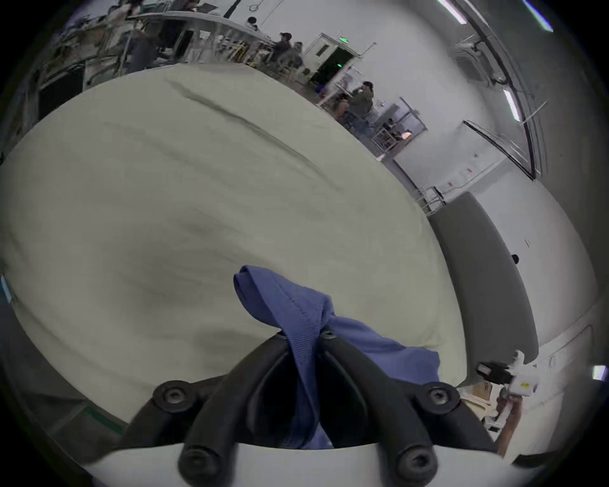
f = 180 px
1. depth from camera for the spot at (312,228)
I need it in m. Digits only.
0.329
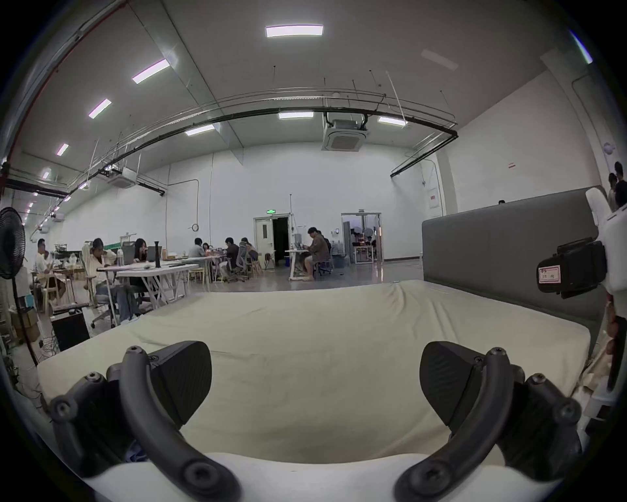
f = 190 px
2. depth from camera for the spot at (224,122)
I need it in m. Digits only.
4.762
